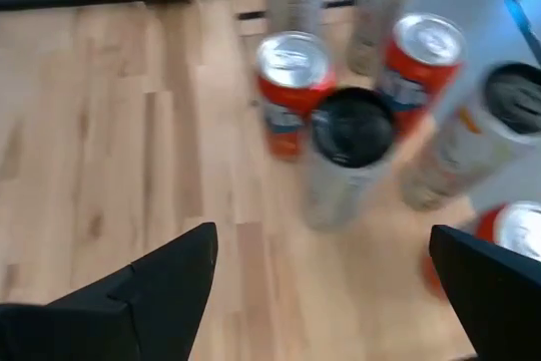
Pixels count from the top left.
[request] The gripper tips — how far from the black-topped can at pixel 352,139? Tell me briefly.
[reply] 0.089 m from the fingertips.
[request] The gripper tips — how far from the carried can at pixel 508,118? Tell me briefly.
[reply] 0.155 m from the fingertips.
[request] The gripper tips — how far from the silver can at pixel 294,15? Tell me briefly.
[reply] 0.245 m from the fingertips.
[request] The gripper tips — how far from the red can at pixel 426,46? Tell me briefly.
[reply] 0.210 m from the fingertips.
